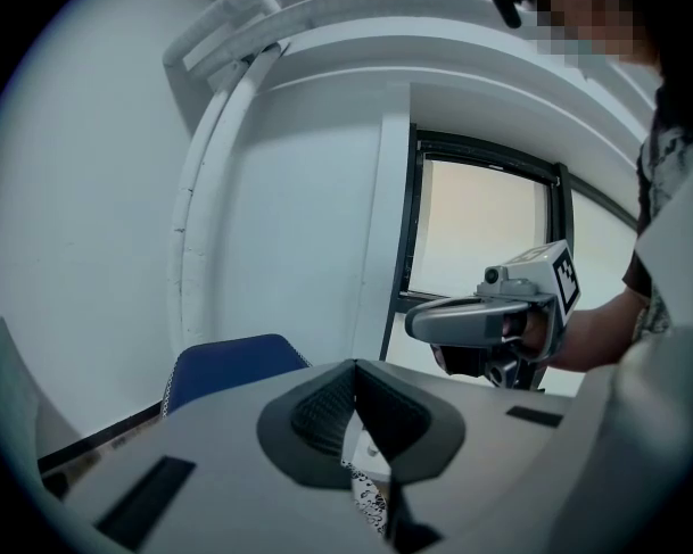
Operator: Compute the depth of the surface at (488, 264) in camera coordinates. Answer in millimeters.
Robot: About 720mm from the camera.
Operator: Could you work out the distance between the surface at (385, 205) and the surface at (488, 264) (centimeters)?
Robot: The distance is about 66.4cm.
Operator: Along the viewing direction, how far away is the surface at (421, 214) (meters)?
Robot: Depth: 0.795m.
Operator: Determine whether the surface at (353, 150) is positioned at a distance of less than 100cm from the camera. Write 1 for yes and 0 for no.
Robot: 1
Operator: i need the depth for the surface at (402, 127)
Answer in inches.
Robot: The camera is 18.1in from the surface at (402, 127).
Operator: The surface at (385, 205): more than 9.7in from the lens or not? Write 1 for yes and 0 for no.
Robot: 1
